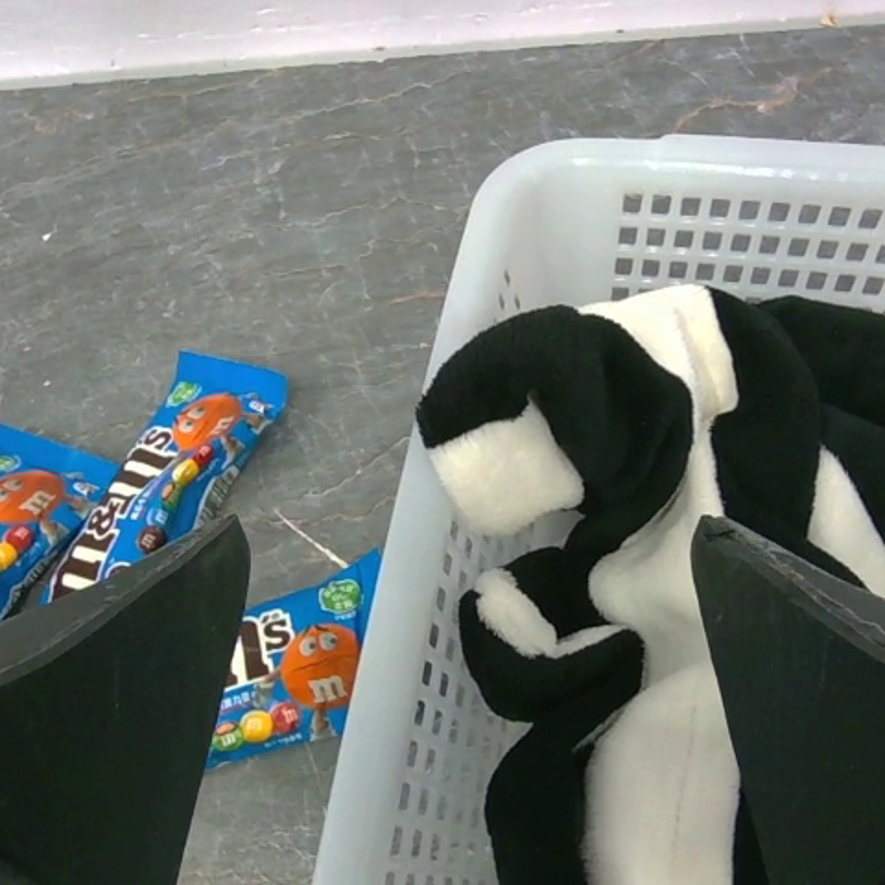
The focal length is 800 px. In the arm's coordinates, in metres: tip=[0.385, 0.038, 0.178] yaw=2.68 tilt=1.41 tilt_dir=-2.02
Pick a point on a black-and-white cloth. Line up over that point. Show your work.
Black-and-white cloth: pixel (804, 480)
Where the gripper would land: (490, 654)
Error right in the image: about 0.096 m
Error up in the image: about 0.050 m
Image right, in the arm's axes = (cos(yaw), sin(yaw)) = (cos(2.68), sin(2.68)) = (-0.895, 0.445)
Image up, in the arm's axes = (-sin(yaw), cos(yaw)) = (-0.445, -0.895)
Move = error right * image right + error up * image up = 0.096 * (-0.895, 0.445) + 0.050 * (-0.445, -0.895) = (-0.108, -0.002) m
Goal = tip + move = (0.385, 0.038) + (-0.108, -0.002) = (0.277, 0.036) m
Length of the move = sqrt((-0.108)^2 + (-0.002)^2) = 0.108 m
Already lined up (within 0.02 m)? 0.108 >= 0.02, so no
